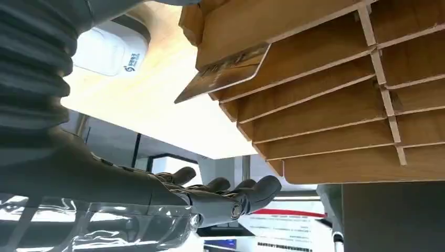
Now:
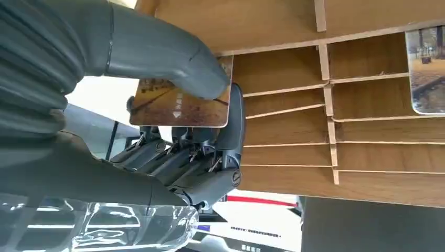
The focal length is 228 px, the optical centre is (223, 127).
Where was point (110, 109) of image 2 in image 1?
[134, 121]
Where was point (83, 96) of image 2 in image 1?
[109, 110]
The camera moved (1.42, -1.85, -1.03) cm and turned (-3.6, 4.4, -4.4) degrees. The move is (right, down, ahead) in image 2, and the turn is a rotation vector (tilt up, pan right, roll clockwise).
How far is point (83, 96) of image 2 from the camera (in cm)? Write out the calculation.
Match in image 1: (109, 110)
Lens distortion: small
Corrected for the turn = (109, 110) rotated by (3.6, -4.4, 4.4) degrees = (87, 85)
Parallax in y = 85 − 96 = -11 px
Pixels from centre = 85 − 127 = -42 px
Depth = (focal length × move down − pixels from centre × move ahead) ÷ parallax = (228 × (-1.85) − (-42) × (-1.03)) ÷ (-11) = (-421.8 − 43.26) ÷ (-11) = -465.06 ÷ (-11) = 42.3 cm
